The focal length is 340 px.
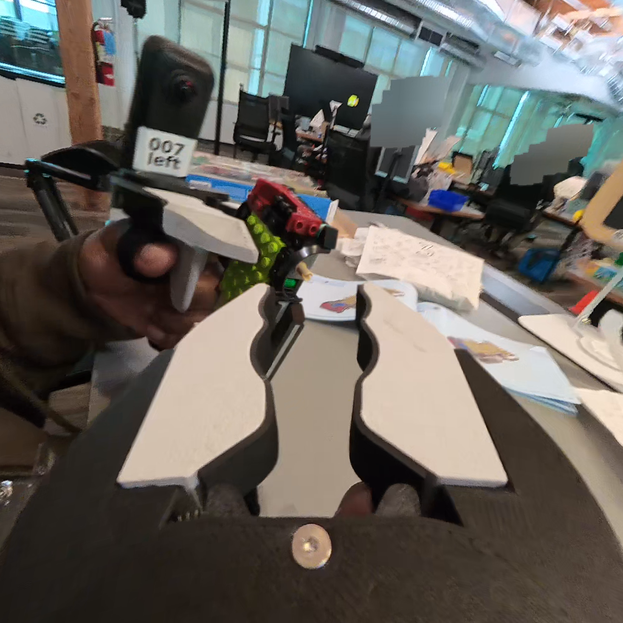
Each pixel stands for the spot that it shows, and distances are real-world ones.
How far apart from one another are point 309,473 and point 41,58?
539.8 centimetres

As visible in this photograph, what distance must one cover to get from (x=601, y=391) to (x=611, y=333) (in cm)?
7.1

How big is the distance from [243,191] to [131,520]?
23.77 inches

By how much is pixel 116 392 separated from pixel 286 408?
0.132 m

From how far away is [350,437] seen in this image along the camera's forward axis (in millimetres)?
80

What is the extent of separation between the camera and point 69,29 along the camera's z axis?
7.005 ft

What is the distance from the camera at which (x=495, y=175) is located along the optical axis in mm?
4723

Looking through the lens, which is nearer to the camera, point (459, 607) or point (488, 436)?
point (459, 607)

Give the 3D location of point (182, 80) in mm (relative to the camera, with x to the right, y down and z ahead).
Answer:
(-82, -148, 220)

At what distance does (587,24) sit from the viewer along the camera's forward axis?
4762 mm

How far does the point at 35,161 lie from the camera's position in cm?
48.0

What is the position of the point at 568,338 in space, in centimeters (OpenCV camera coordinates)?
(40.5, 4.1, 52.7)

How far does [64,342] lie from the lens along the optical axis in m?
0.270

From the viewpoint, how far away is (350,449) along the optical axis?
0.260ft

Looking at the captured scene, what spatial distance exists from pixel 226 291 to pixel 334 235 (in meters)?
0.062

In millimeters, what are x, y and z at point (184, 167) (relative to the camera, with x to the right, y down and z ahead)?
(-96, -110, 263)

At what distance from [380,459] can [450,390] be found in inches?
0.98

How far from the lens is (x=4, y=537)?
0.539 ft

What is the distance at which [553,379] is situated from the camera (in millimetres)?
399
